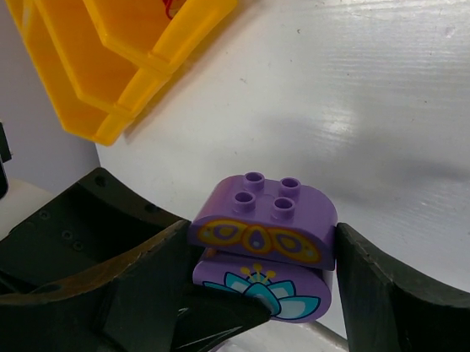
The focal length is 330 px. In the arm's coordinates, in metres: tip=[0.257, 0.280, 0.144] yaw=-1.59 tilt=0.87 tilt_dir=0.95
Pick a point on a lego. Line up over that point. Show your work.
Lego: at (253, 215)
Where the gripper would land: (262, 229)
Gap right in the image: about 0.000 m
Gap up in the image: about 0.009 m
Image right, in the arm's axes = (cos(yaw), sin(yaw)) = (cos(-1.59), sin(-1.59)) = (-0.019, -1.000)
Image up, in the arm's axes = (-sin(yaw), cos(yaw)) = (1.000, -0.019)
Move = gap right * image right + gap up * image up = 0.000 * (-0.019, -1.000) + 0.009 * (1.000, -0.019) = (0.009, 0.000) m
Goal = tip + move = (0.257, 0.280) + (0.009, 0.000) = (0.266, 0.280) m
Length of the move = sqrt(0.009^2 + 0.000^2) = 0.009 m
Lined up before the move (within 0.02 m)? 0.009 < 0.02, so yes
